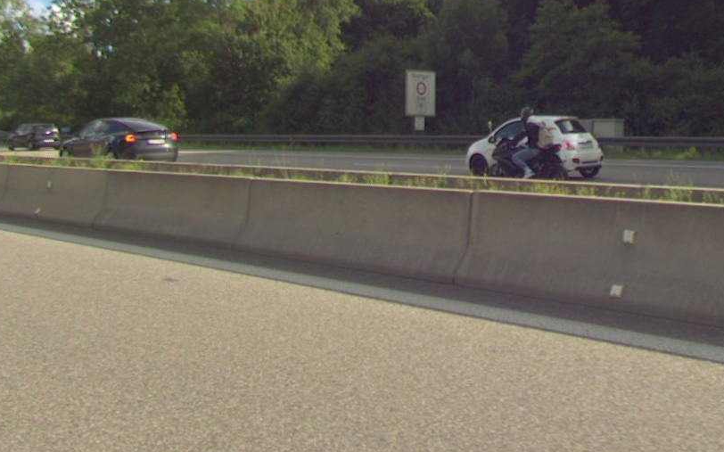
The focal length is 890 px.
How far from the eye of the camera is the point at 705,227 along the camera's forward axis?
6285 millimetres

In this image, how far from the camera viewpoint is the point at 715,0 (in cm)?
4386

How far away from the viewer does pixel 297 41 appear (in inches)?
2365

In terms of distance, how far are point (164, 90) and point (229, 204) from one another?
61.9 metres

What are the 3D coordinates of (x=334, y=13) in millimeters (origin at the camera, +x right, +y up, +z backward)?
(-2227, 16634, -71644)

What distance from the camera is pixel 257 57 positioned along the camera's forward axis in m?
59.1

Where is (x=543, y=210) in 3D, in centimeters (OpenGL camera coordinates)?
(152, 12, -739)

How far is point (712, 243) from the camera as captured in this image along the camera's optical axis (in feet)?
20.3

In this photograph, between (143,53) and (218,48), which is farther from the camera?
(143,53)

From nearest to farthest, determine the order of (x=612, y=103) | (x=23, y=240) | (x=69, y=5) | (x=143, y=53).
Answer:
(x=23, y=240) < (x=612, y=103) < (x=143, y=53) < (x=69, y=5)

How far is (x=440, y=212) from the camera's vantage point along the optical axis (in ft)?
27.2

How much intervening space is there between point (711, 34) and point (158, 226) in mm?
36840

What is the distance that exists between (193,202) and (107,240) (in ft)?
4.65

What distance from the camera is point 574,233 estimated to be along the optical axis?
7.12 meters

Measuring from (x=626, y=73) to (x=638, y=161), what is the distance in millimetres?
17943

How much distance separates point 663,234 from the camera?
21.3 feet

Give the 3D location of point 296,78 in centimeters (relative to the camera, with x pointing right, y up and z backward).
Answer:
(-373, 830, -5209)

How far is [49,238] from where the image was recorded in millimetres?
12418

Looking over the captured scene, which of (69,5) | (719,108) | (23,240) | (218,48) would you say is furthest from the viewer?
(69,5)

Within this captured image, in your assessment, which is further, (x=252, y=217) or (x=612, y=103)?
(x=612, y=103)

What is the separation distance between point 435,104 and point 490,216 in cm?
3284

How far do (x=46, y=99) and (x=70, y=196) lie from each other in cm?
6629
